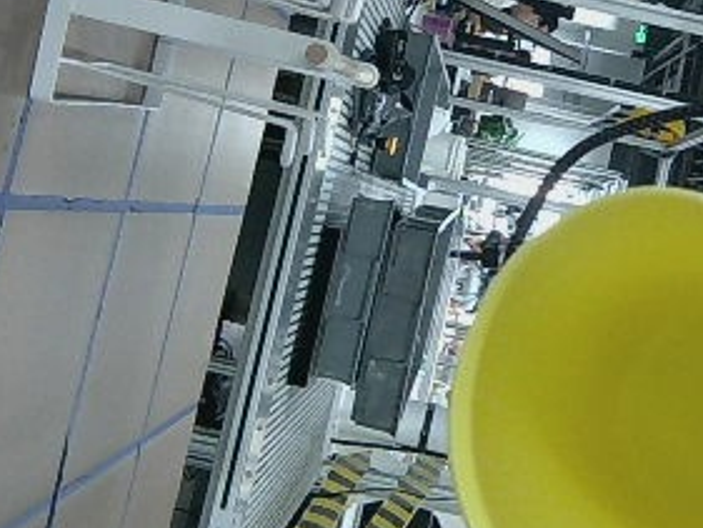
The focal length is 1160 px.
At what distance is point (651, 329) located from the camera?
0.229m

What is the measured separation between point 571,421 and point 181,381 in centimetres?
113.4

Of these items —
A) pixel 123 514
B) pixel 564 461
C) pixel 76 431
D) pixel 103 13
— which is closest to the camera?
pixel 564 461

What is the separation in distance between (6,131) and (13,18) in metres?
0.070

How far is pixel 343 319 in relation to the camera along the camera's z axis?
2231 mm

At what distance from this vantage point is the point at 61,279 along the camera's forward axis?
0.879 meters

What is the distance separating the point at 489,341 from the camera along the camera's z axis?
22.9 cm

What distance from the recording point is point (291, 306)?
2.092m

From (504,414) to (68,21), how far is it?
1.904ft

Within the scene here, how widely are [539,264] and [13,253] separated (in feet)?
2.002

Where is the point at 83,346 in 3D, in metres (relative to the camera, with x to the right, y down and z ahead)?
(-0.209, 0.063, 0.972)

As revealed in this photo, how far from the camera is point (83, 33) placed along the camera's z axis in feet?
2.605

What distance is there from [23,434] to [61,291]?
10.4 centimetres

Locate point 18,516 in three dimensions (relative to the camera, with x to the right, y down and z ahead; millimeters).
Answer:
(-243, 185, 929)

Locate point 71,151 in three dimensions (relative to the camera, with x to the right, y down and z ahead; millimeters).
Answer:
(-192, -79, 833)

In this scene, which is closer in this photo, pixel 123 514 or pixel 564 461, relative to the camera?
pixel 564 461

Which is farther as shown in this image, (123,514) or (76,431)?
(123,514)

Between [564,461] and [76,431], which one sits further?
[76,431]

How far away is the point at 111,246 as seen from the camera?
97.7 centimetres

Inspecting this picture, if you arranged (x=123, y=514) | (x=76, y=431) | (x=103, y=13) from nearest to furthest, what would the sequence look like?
(x=103, y=13)
(x=76, y=431)
(x=123, y=514)

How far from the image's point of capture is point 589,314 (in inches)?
9.09

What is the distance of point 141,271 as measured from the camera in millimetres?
1076

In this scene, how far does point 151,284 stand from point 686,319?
3.057 feet
